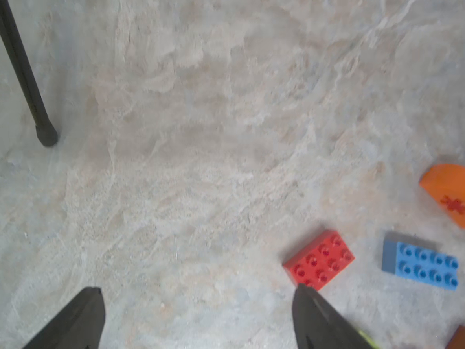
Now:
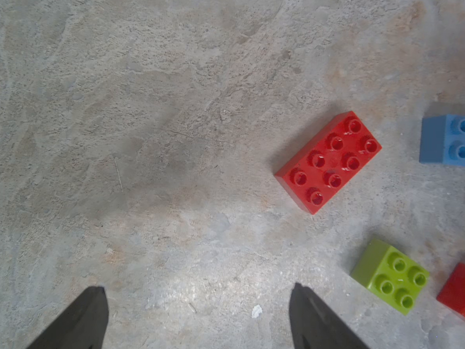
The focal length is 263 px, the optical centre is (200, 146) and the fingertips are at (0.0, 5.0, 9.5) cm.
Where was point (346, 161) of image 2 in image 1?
[331, 264]
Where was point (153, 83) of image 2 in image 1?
[207, 190]
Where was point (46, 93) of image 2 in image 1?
[136, 186]
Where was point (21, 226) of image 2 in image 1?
[103, 277]
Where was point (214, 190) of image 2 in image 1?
[240, 270]
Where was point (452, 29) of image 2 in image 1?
[403, 183]
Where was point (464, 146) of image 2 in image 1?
[408, 266]
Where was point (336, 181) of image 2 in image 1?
[324, 277]
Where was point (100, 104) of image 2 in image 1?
[170, 198]
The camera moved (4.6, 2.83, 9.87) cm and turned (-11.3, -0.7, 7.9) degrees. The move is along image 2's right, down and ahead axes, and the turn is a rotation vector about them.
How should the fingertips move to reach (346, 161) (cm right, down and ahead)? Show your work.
In image 1: (331, 264)
Lens distortion: small, but non-square pixels can throw off triangulation
Estimated depth ≈ 16.9 cm
Right of the camera = (x - centre x) · depth / focal length = (346 - 200) · 16.9 / 263 = 9.4 cm
Down from the camera = (y - centre y) · depth / focal length = (161 - 146) · 16.9 / 263 = 1.0 cm
Offset = (right, down, depth) - fingertips = (9.4, 1.0, 16.9) - (0.0, 5.0, 9.5) = (9.4, -4.0, 7.4) cm
Would the fingertips close on that exact spot? no
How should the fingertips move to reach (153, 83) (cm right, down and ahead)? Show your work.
In image 1: (207, 190)
Lens distortion: small
With the camera's turn undone = (207, 190) rotated by (11.3, 0.7, -7.9) degrees = (212, 136)
Shift in x = 212 - 153 = 59 px
Pixels from centre = 212 - 200 = 12 px
Depth = (focal length · move right - pixels from centre · move ahead) / shift = (263 · 4.6 - 12 · 9.87) / 59 = (1209.8 - 118.44) / 59 = 1091.36 / 59 = 18.5 cm
Right of the camera ≈ -3.3 cm
Down from the camera ≈ -4.1 cm
Offset = (right, down, depth) - fingertips = (-3.3, -4.1, 18.5) - (0.0, 5.0, 9.5) = (-3.3, -9.1, 9.0) cm
Would the fingertips close on that exact spot? no
